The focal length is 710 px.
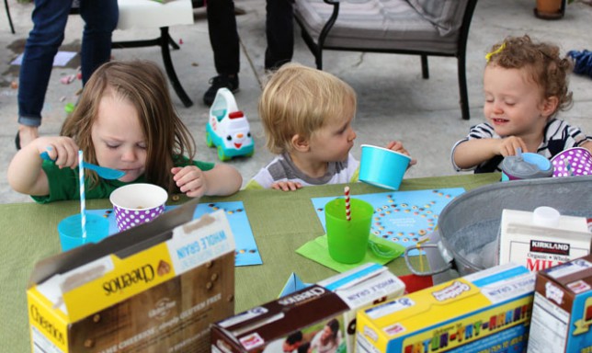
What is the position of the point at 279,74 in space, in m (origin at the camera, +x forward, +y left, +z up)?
(2.20, 0.05, 0.32)

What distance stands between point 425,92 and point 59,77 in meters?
2.50

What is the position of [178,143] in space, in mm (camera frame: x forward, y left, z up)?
(2111, 349, 97)

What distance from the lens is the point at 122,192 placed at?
1554mm

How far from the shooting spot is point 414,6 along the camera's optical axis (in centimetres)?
430

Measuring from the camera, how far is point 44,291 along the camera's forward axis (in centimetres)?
86

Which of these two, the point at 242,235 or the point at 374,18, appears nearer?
the point at 242,235

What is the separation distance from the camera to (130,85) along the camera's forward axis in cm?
190

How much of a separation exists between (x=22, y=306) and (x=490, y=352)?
0.90 metres

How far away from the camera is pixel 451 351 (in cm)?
96

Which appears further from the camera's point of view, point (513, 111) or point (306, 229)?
point (513, 111)

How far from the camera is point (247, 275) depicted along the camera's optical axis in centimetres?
151

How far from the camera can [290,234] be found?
5.52 feet

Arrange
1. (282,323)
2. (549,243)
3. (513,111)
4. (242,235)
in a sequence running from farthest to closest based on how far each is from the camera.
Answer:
(513,111) > (242,235) > (549,243) > (282,323)

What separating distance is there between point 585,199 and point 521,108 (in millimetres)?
831

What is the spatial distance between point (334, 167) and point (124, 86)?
729mm

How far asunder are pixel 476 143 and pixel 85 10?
8.16 ft

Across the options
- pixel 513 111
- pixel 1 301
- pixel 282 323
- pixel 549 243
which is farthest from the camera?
pixel 513 111

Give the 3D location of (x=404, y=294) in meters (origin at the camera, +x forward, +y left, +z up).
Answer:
(1.03, -0.16, -0.17)

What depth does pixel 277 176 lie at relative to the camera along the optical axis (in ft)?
7.08

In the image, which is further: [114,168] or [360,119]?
[360,119]

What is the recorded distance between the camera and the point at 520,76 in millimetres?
2199

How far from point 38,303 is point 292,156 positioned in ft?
4.62
